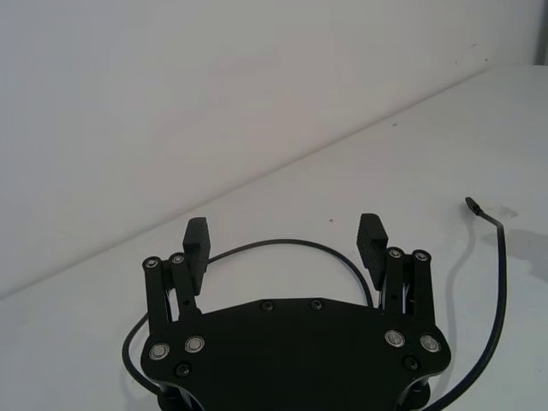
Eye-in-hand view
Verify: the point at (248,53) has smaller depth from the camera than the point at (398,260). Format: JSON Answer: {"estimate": false}
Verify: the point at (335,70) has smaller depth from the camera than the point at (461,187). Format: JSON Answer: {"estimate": false}
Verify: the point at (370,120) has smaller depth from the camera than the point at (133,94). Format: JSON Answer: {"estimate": false}
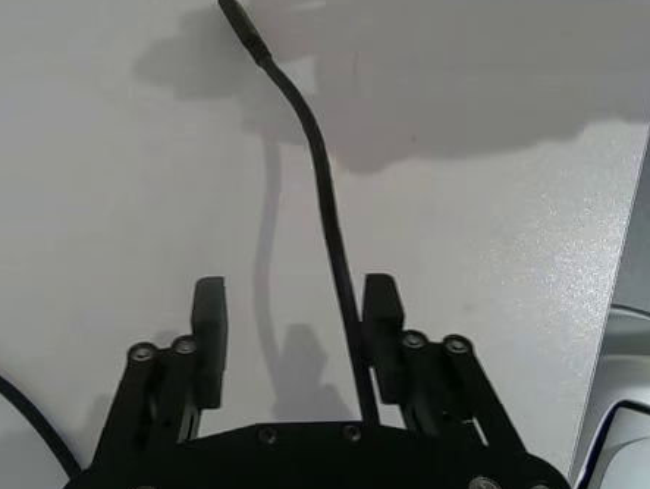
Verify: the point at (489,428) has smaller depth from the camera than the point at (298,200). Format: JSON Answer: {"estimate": true}
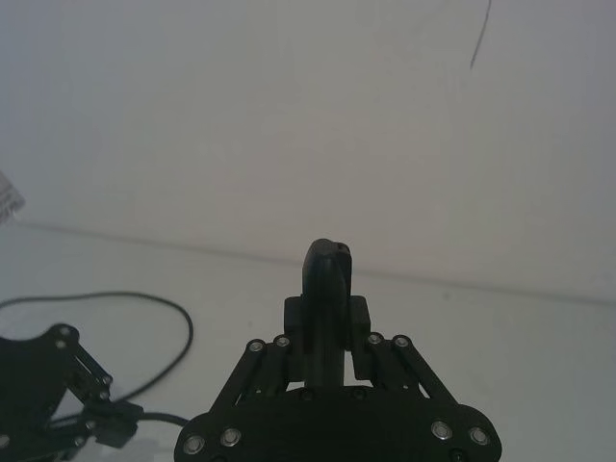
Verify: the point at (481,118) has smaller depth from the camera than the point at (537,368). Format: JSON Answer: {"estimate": false}
